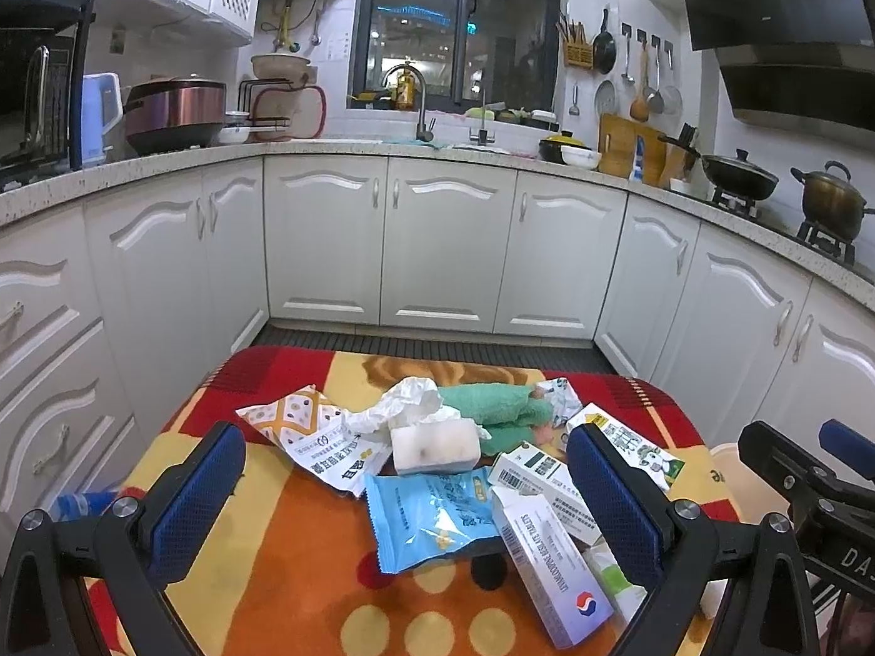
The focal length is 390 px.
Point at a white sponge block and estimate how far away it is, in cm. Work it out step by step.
Location: (435, 445)
Endpoints: (393, 452), (479, 443)
Size in the image = √((479 - 393)² + (452 - 443)²) = 86 px
True size ≈ 5.6 cm
Distance = focal length × true size / size in the image = 390 × 5.6 / 86 = 25.4 cm
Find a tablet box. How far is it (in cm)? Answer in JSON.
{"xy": [549, 570], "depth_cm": 19.0}
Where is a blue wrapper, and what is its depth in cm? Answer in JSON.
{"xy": [430, 514], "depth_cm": 21.9}
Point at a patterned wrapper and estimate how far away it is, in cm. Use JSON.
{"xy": [318, 433], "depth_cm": 31.7}
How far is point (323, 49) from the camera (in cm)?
149.6
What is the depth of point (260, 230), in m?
1.325
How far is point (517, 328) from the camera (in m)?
1.531
